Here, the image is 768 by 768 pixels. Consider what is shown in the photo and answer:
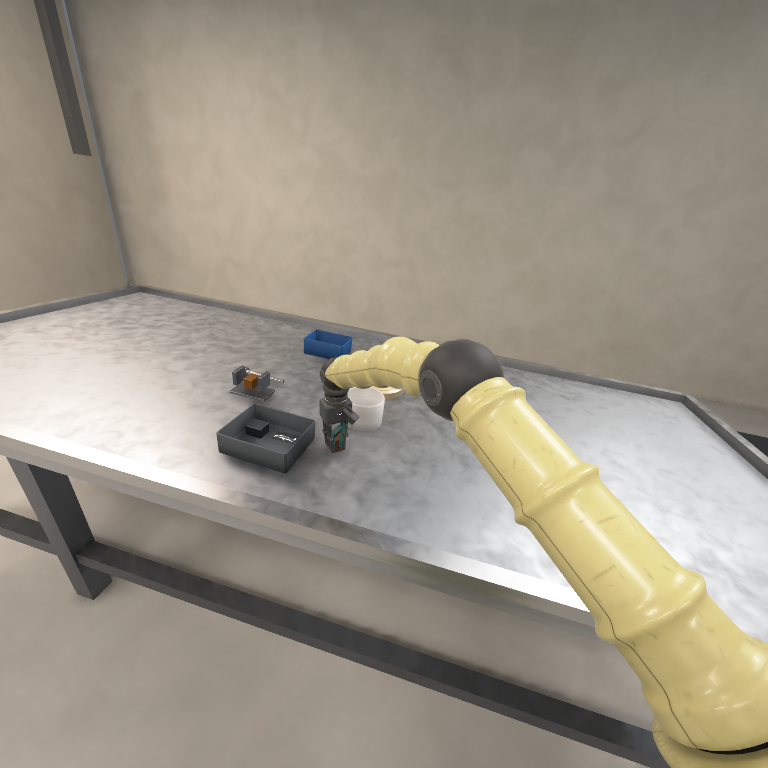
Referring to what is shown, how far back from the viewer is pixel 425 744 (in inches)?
43.23

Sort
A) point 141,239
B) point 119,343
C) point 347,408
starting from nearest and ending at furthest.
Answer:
point 347,408 → point 119,343 → point 141,239

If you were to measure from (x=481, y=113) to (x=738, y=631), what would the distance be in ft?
13.819

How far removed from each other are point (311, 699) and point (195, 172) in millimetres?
5239

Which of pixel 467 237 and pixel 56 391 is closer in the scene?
pixel 56 391

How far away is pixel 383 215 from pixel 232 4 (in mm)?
2461

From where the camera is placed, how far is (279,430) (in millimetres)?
1069

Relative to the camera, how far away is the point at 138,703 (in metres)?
1.099

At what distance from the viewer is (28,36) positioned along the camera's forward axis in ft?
10.866

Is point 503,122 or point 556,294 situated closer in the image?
point 503,122

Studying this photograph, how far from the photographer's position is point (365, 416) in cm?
110.4

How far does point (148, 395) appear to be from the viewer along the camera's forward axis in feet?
3.823

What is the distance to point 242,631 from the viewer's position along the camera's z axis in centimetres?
131.3

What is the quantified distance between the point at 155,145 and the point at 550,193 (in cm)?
470.1

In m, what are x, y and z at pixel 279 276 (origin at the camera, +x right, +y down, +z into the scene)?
(-1.408, -1.449, 4.518)

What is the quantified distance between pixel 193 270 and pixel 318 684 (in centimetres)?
512.4

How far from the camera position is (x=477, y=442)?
39.9cm

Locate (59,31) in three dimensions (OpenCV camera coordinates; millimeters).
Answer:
(-2825, -3069, 2919)

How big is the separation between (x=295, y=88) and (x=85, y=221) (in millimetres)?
3038

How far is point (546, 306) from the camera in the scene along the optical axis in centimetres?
390.9

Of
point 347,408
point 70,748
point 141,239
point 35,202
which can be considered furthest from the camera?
point 141,239

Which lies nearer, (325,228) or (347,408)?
(347,408)

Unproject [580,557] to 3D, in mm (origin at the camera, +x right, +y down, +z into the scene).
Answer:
(183, 161, 312)
